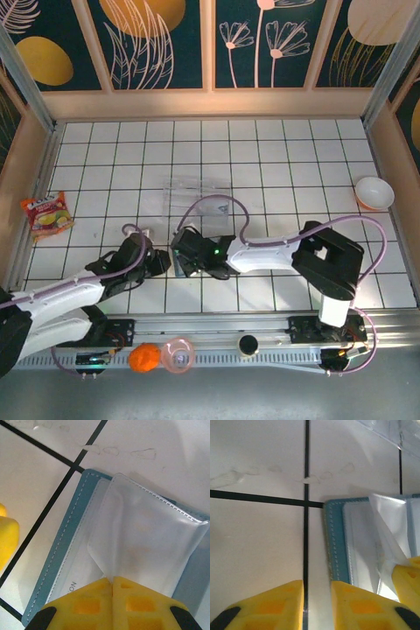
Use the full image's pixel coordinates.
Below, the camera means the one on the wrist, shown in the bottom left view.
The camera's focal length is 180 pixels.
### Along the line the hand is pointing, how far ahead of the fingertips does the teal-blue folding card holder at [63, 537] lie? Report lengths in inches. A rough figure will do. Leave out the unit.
1

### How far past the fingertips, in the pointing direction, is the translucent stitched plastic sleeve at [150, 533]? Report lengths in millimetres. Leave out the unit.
22

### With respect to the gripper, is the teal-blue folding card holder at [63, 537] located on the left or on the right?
left

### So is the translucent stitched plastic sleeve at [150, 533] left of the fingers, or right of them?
right

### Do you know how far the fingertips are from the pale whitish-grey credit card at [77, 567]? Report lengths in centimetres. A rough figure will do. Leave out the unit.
3

